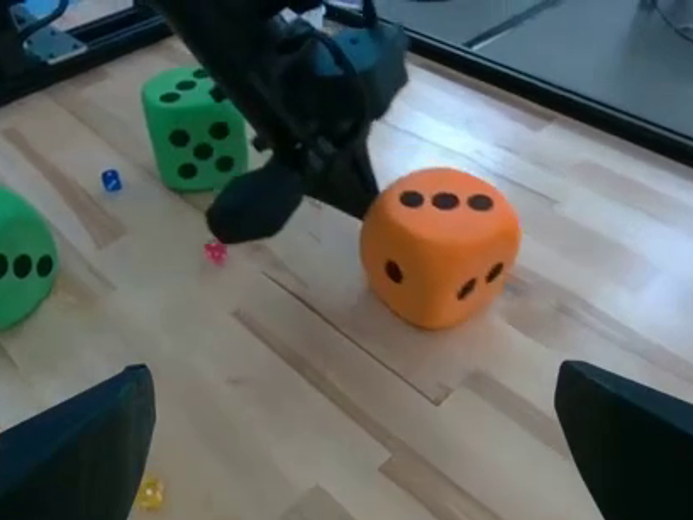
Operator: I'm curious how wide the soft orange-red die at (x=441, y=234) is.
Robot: 10.6 centimeters.
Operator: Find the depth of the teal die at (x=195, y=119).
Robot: 44.5 centimeters.
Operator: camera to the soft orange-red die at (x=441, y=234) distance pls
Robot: 33.5 centimeters.
